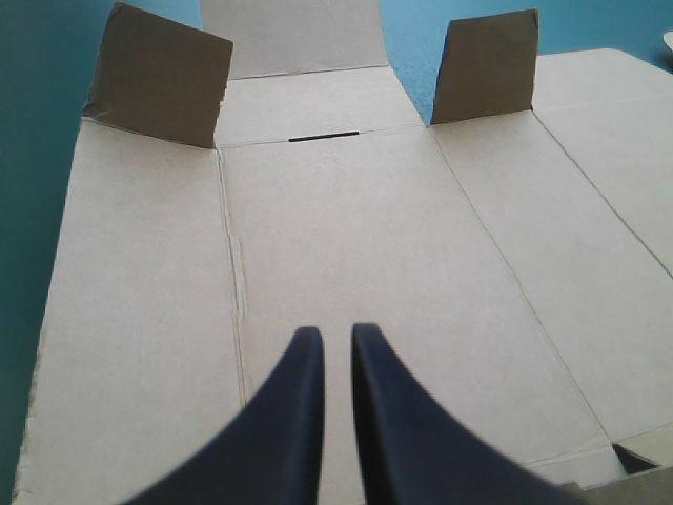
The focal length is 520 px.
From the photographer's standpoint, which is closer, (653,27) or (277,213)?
(277,213)

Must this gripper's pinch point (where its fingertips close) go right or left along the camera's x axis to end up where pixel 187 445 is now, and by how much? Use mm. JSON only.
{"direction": "left", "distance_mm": 74}

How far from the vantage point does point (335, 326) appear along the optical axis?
1.027ft

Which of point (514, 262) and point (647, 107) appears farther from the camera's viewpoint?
point (647, 107)

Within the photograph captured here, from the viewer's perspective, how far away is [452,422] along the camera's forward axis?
7.7 centimetres

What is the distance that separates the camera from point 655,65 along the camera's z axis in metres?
0.539

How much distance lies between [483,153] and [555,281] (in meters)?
0.135

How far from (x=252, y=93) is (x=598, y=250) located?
321 mm

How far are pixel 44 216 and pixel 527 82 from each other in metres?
0.403

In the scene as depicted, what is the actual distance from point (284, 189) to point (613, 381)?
0.811ft

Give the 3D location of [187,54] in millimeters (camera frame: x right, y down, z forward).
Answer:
(-110, -131, 396)

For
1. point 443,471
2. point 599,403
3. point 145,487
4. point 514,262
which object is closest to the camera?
point 443,471

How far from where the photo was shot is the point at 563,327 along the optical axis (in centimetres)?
31.7

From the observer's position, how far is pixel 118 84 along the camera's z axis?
1.340ft

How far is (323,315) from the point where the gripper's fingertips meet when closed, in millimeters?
200

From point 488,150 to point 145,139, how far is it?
0.285 metres

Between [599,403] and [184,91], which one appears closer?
[599,403]

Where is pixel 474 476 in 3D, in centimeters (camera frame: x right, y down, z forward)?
(1.7, 3.0, 6.2)

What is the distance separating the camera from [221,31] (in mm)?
563

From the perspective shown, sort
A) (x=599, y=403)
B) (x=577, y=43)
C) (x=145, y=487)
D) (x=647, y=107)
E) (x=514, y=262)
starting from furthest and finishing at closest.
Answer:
(x=577, y=43)
(x=647, y=107)
(x=514, y=262)
(x=599, y=403)
(x=145, y=487)

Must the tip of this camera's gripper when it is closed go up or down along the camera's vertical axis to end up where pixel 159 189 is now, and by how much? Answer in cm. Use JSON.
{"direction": "up", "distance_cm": 5.9}

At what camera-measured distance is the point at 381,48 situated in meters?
0.552

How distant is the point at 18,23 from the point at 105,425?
495 mm

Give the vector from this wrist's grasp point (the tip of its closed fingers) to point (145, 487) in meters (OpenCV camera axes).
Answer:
(-0.090, 0.092, 0.129)

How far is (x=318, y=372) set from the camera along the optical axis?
95mm

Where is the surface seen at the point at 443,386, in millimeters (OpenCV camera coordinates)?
(61, 88, 288)

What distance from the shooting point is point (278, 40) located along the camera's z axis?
560mm
